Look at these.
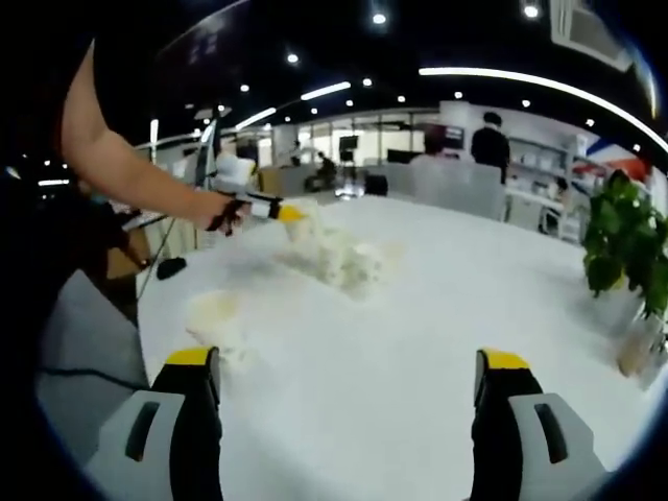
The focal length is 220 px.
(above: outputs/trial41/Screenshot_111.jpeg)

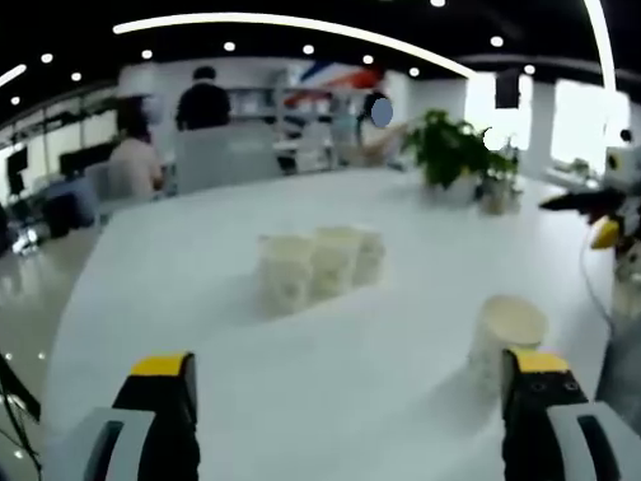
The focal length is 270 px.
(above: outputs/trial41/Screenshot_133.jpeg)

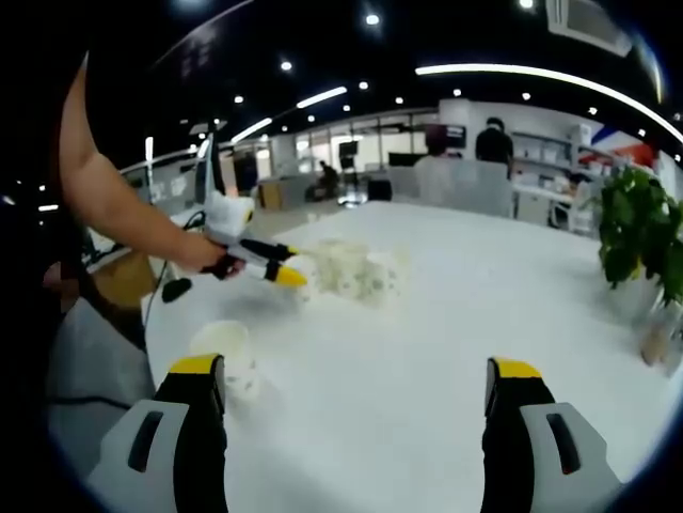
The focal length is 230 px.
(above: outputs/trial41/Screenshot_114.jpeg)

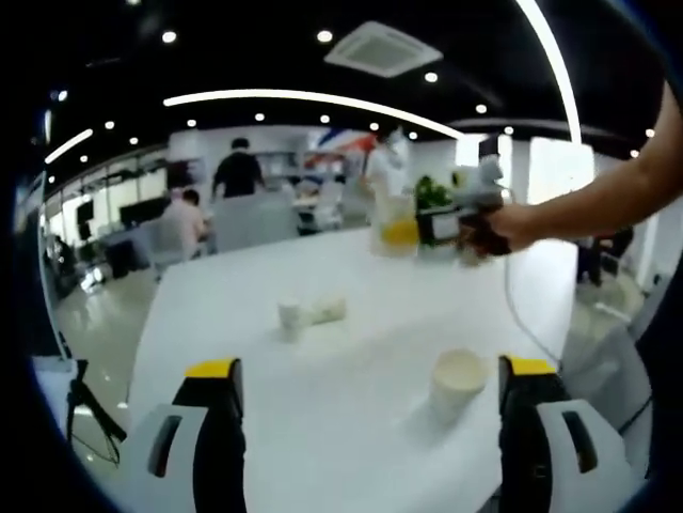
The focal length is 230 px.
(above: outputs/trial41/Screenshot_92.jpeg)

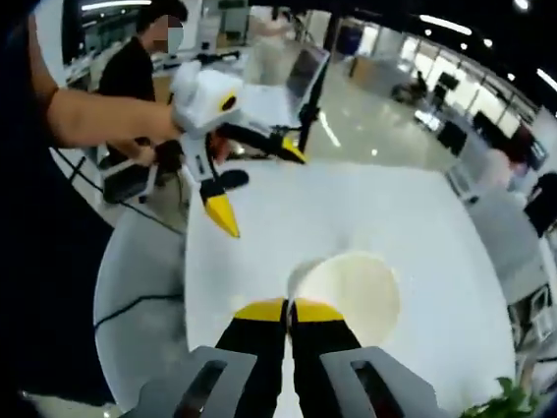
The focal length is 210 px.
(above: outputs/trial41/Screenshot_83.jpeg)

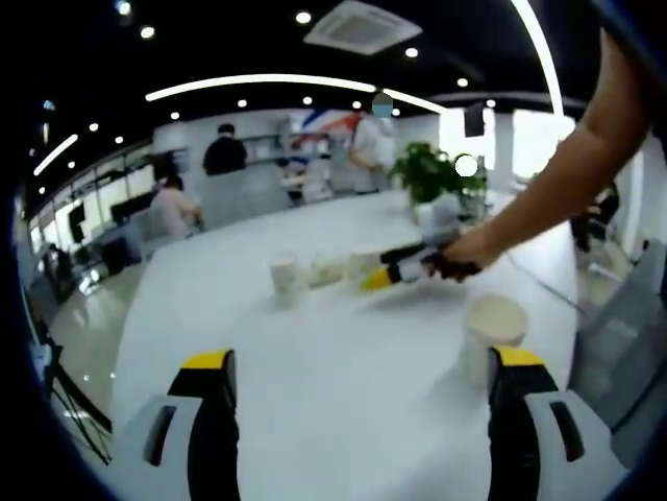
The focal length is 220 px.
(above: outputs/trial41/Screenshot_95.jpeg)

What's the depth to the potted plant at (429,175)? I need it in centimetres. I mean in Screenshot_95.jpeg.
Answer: ~70.6 cm
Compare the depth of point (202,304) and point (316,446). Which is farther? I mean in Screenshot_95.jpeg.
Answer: Point (202,304)
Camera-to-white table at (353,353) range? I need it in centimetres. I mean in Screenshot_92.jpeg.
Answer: ~40.1 cm
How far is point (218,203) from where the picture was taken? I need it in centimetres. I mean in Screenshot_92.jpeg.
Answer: ~92.8 cm
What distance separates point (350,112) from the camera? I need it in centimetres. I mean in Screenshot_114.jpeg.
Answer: ~513.2 cm
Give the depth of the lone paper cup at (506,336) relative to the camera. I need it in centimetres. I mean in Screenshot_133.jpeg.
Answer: ~16.9 cm
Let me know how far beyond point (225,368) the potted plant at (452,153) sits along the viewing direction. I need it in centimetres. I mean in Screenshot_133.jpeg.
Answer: ~44.4 cm
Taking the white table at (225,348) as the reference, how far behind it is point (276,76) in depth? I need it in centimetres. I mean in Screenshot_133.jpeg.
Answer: ~432.5 cm
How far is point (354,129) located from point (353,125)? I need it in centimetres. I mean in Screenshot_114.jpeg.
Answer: ~9.8 cm
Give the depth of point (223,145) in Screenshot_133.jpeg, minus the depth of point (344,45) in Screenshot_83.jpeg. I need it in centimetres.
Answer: -317.2 cm
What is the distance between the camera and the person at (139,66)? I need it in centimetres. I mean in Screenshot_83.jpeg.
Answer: ~69.4 cm
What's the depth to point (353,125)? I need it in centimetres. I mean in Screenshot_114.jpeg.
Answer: ~527.5 cm
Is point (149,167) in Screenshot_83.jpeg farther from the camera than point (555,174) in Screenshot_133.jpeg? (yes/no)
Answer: No
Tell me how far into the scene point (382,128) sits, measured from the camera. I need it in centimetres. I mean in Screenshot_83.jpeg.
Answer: ~310.0 cm
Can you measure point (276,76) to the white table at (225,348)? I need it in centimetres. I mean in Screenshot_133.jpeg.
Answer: ~551.9 cm
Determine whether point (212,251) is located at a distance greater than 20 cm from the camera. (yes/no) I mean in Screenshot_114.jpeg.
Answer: Yes
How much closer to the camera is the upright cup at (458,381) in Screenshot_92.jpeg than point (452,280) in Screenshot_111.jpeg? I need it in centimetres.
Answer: 20.3 cm
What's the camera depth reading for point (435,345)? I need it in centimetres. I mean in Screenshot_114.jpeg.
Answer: ~28.1 cm
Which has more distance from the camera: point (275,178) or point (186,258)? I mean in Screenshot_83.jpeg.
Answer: Point (275,178)
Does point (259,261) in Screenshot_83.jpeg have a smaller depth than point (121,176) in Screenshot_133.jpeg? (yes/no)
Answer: Yes
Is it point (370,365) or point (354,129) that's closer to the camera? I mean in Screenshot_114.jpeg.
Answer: Point (370,365)
